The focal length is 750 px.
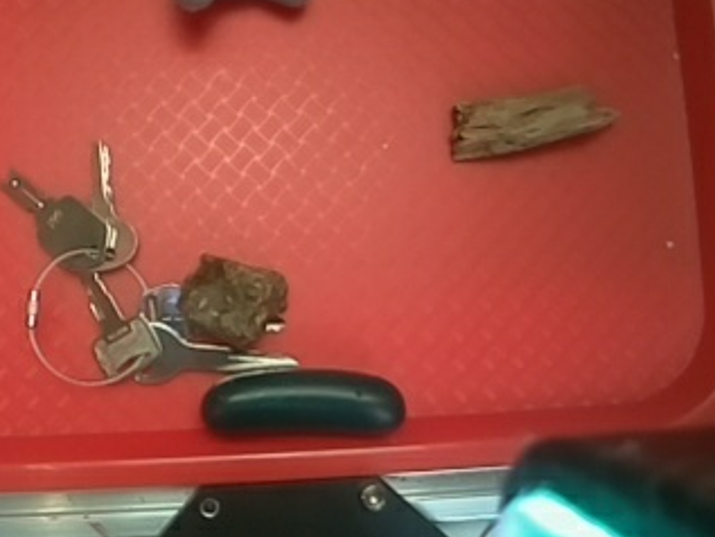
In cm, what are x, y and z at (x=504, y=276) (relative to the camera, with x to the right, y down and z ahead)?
(5.7, 0.3, 30.4)

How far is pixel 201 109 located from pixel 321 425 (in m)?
0.129

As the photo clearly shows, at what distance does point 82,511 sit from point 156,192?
12.5 cm

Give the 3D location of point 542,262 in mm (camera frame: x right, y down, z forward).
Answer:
(73, -2, 307)

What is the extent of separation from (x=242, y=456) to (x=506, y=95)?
0.564 ft

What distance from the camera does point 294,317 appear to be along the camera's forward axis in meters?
0.287

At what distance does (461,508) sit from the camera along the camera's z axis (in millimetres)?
293

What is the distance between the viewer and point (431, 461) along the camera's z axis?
0.280 m

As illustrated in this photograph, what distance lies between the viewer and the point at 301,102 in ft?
0.965

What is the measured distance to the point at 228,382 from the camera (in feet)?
0.859

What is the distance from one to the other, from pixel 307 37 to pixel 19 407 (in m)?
0.183

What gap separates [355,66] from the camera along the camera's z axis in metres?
0.299

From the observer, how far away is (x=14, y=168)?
0.889ft

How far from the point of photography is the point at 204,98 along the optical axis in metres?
0.287

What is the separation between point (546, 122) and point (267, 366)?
5.49 inches

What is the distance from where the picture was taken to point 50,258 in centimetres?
27.0

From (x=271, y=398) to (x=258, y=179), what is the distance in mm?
86

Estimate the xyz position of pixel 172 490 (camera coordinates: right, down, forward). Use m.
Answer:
(-0.068, 0.084, 0.271)
